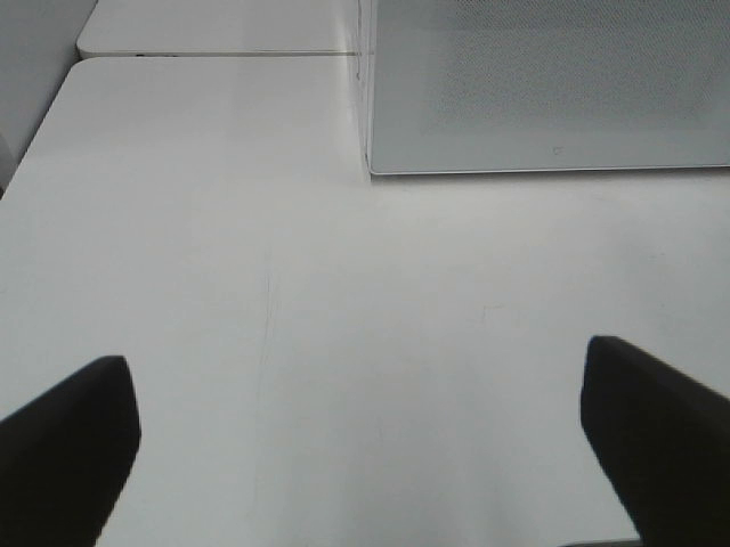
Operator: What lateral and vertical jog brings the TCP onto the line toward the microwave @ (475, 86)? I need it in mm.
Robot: 100 to the right / 32 up
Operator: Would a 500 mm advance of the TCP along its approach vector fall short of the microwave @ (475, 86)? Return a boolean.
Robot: False
